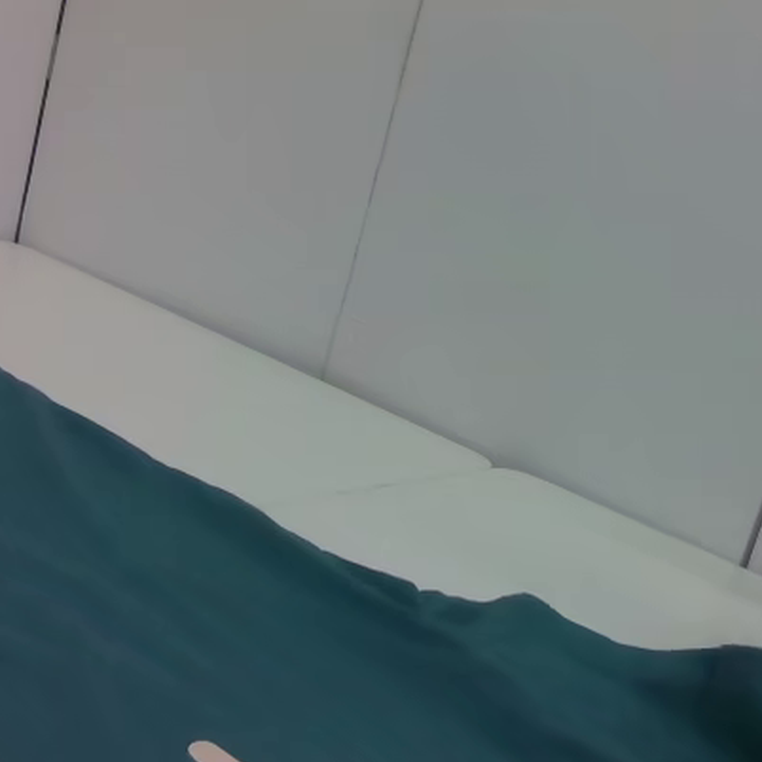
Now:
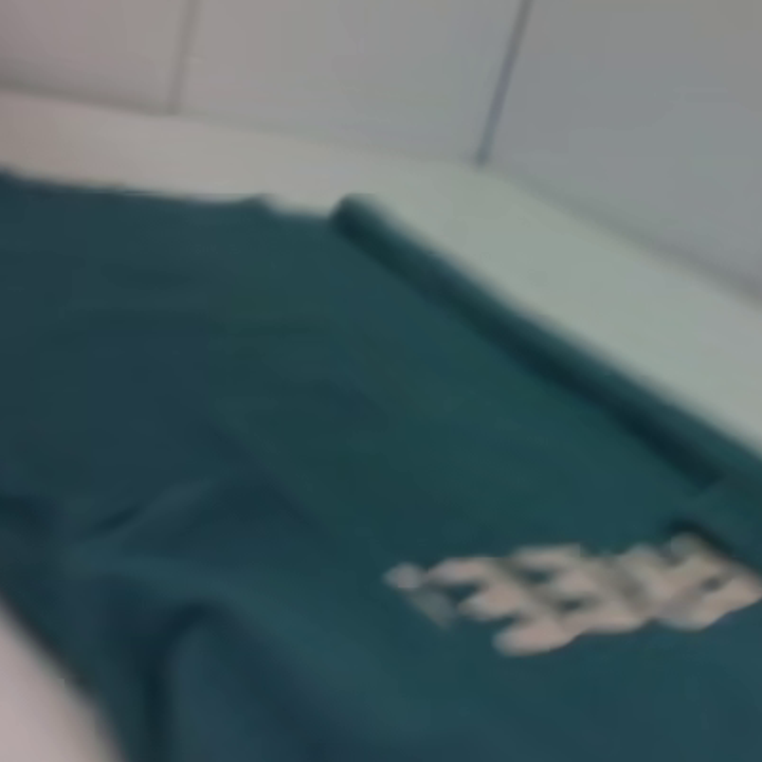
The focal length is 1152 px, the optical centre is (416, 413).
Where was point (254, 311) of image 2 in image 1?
out of view
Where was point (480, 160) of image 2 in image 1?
[17, 239]
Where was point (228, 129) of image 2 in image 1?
out of view
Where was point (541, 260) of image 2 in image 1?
[73, 358]
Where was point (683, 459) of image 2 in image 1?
[225, 609]
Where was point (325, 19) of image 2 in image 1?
out of view
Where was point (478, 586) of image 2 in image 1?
out of view
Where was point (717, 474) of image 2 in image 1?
[267, 623]
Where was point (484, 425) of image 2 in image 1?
out of view
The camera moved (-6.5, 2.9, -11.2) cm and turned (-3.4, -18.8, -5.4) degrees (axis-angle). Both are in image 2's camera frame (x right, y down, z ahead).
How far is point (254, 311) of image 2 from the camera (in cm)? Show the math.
In image 1: out of view, so can't triangulate
Estimated depth ≈ 63.9 cm
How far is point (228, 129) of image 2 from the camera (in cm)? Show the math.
In image 1: out of view, so can't triangulate
Estimated depth ≈ 109.8 cm
